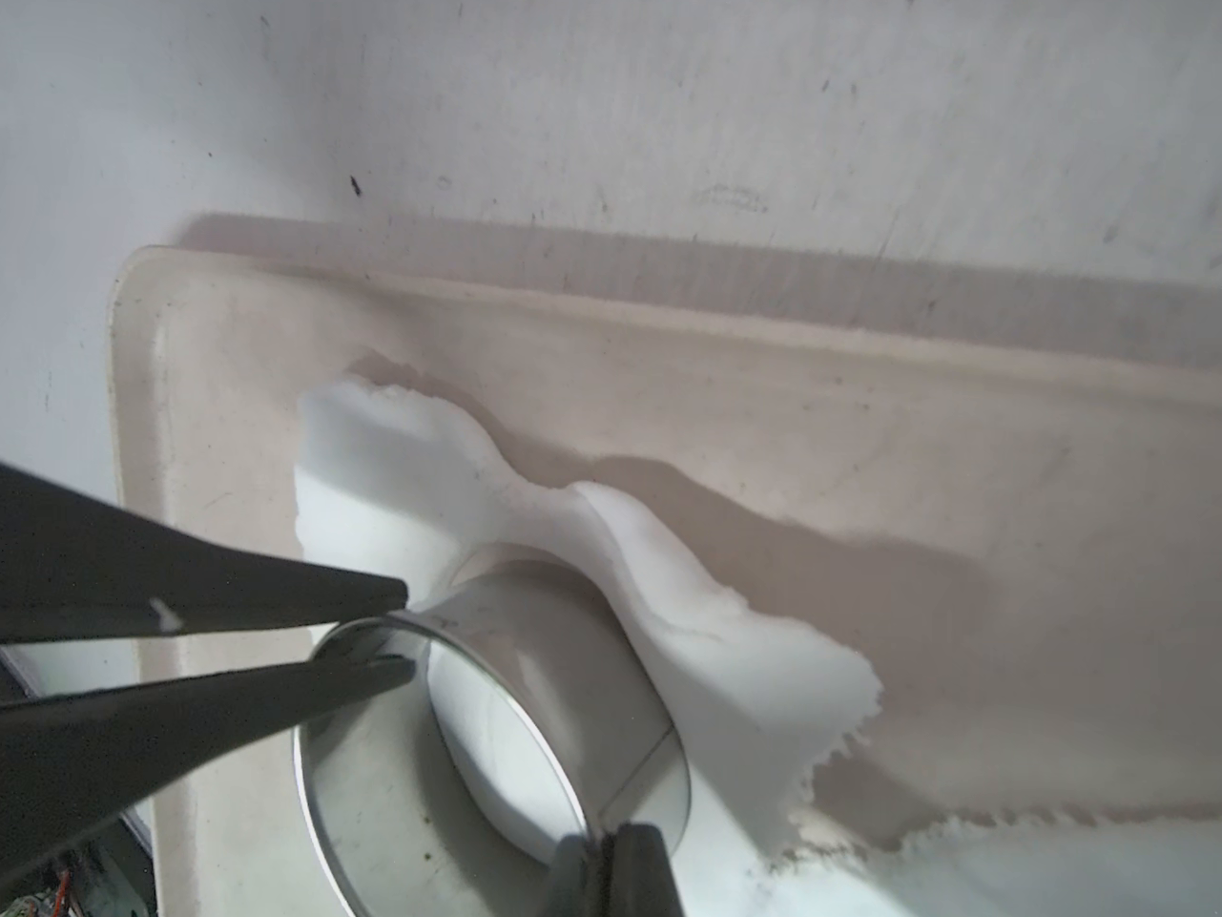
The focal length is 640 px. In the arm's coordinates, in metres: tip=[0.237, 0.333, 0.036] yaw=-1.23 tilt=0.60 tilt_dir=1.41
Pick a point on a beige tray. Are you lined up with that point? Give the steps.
Beige tray: pixel (996, 494)
Going straight down, the gripper lands at: (583, 842)
Gap right in the picture ~ 0.047 m
Gap up in the picture ~ 0.049 m
Picture right, in the arm's axes = (cos(yaw), sin(yaw)) = (cos(-1.23), sin(-1.23)) = (0.334, -0.942)
Picture up, in the arm's axes = (-sin(yaw), cos(yaw)) = (0.942, 0.334)
Move = gap right * picture right + gap up * picture up = 0.047 * (0.334, -0.942) + 0.049 * (0.942, 0.334) = (0.062, -0.028) m
Goal = tip + move = (0.237, 0.333) + (0.062, -0.028) = (0.299, 0.305) m
Distance to move = sqrt(0.062**2 + (-0.028)**2) = 0.068 m
Lined up (within 0.02 m)? 0.068 >= 0.02, so no
